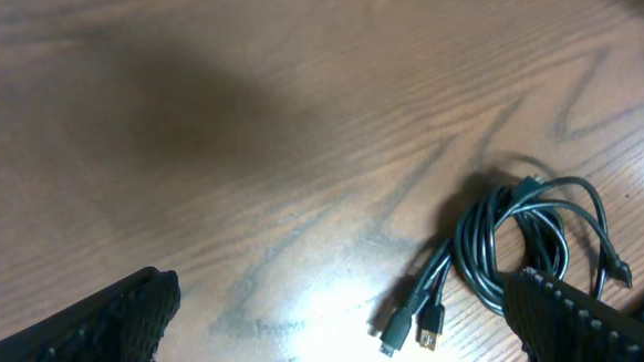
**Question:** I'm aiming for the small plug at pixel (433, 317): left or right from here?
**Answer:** Right

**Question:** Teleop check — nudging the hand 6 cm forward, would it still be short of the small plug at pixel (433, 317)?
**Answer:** Yes

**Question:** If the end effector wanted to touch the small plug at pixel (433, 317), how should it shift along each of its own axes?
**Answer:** 6.5 cm right / 14.1 cm down / 11.2 cm forward

